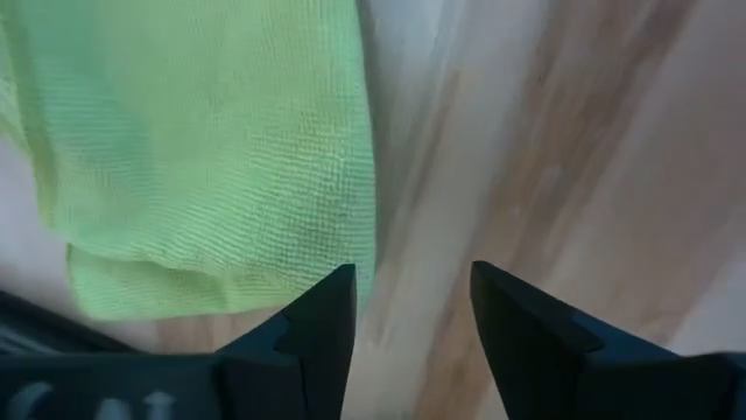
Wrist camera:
**Based on the wrist camera, what up or down move of the end effector aligns it with the green cloth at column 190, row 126?
[a] 4 centimetres down
[b] 4 centimetres up**
[b] 4 centimetres up

**Distance from the jaw tips to the green cloth along the approach axis?
[a] 8 centimetres
[b] 4 centimetres**
[b] 4 centimetres

**Tell me whether the green cloth is left or right of the end effector.
[a] left
[b] right**
[a] left

